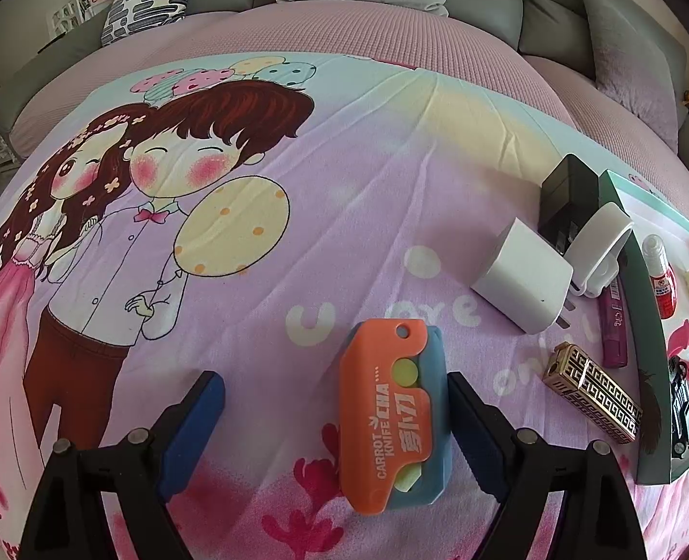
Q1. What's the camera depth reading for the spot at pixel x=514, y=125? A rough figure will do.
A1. about 8 inches

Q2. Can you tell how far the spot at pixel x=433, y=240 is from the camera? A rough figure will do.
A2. about 6 inches

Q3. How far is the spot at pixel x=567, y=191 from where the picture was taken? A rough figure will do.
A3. about 5 inches

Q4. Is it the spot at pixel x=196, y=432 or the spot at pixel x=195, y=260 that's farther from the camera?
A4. the spot at pixel x=195, y=260

